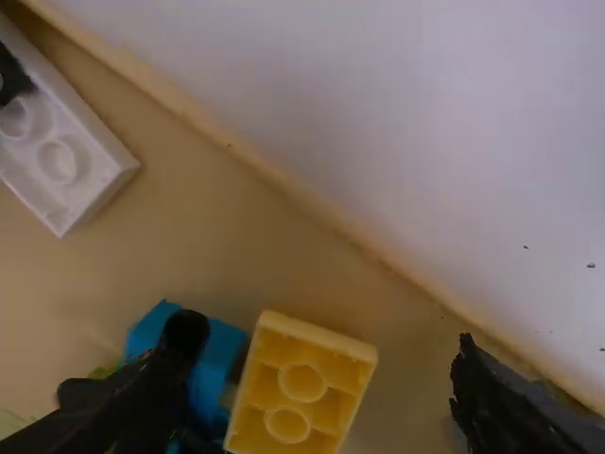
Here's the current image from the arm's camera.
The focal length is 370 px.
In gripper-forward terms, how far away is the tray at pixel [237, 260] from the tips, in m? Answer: 0.030
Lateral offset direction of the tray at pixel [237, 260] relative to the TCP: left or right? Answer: left
